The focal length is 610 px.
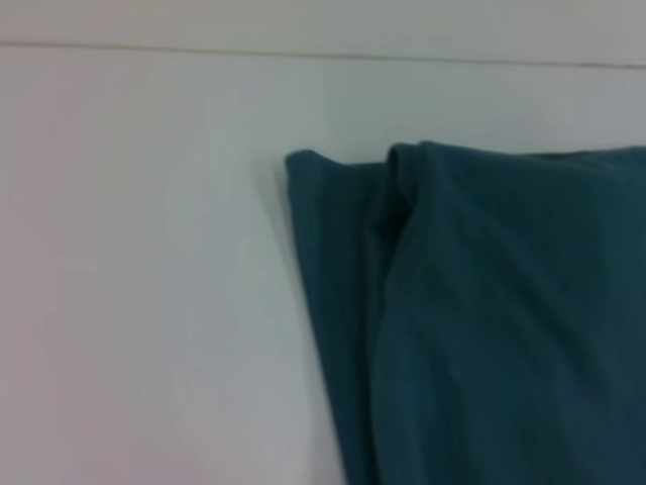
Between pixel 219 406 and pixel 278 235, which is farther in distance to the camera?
pixel 278 235

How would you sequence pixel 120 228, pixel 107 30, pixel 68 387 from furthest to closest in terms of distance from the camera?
pixel 107 30
pixel 120 228
pixel 68 387

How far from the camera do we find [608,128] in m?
0.324

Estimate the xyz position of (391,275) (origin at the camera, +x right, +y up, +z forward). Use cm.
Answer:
(2.9, -1.1, 23.6)

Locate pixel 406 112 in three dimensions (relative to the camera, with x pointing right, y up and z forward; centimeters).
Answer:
(4.3, 6.4, 29.6)

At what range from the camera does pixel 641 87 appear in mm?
349

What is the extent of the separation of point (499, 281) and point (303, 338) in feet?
0.270

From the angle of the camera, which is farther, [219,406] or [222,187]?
[222,187]

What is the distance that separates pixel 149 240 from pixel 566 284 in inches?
6.50

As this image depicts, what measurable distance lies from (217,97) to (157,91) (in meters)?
0.026

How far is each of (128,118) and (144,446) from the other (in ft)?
0.442

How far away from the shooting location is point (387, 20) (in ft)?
1.077

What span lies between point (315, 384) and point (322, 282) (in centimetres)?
3.8

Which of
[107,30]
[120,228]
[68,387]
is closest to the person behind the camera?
[68,387]

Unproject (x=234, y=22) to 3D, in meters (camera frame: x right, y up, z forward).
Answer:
(-0.040, 0.109, 0.302)

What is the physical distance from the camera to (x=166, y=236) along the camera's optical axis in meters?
0.233

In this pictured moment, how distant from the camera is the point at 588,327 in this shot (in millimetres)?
242

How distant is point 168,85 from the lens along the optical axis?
0.892 feet

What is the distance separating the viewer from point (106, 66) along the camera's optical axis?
270 millimetres

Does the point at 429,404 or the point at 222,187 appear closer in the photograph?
the point at 429,404

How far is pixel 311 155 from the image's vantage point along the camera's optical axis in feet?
0.872

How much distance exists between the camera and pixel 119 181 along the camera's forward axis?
24.1cm

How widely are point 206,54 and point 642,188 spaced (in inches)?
8.43
